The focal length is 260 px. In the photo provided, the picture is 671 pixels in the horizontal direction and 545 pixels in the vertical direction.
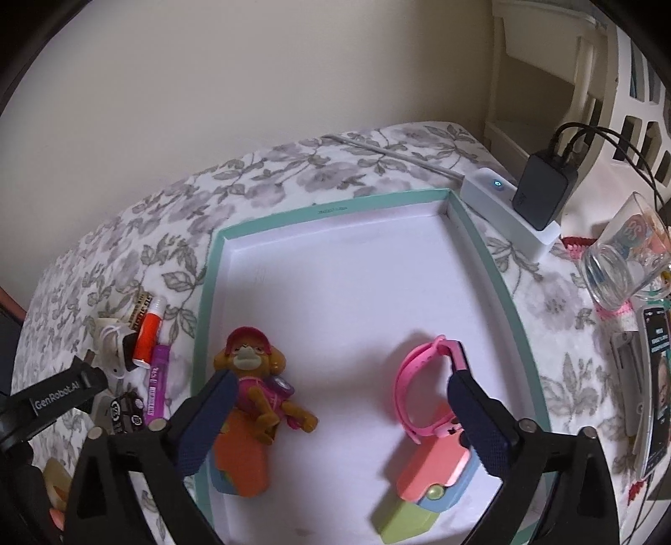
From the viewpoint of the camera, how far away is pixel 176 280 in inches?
9.62

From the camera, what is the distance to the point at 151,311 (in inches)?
8.17

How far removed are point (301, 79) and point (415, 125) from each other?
7.82 inches

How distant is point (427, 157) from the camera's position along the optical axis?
0.30 meters

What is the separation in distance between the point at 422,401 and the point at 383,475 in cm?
5.5

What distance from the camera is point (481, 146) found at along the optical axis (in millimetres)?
305

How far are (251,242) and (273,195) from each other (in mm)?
84

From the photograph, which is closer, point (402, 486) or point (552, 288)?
point (402, 486)

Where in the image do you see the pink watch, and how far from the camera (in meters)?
[424,387], 0.158 meters

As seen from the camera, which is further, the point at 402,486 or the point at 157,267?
the point at 157,267

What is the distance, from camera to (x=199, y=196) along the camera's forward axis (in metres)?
0.32

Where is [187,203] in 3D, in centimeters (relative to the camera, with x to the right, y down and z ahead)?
(-23.0, -13.9, 32.1)

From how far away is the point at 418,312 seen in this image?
187mm

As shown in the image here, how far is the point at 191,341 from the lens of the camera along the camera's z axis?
0.667 feet

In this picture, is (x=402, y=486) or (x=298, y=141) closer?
(x=402, y=486)

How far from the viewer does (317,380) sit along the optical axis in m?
0.17

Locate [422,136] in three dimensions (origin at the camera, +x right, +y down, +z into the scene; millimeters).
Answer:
(125, -244, 328)

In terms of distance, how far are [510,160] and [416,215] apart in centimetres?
27.8
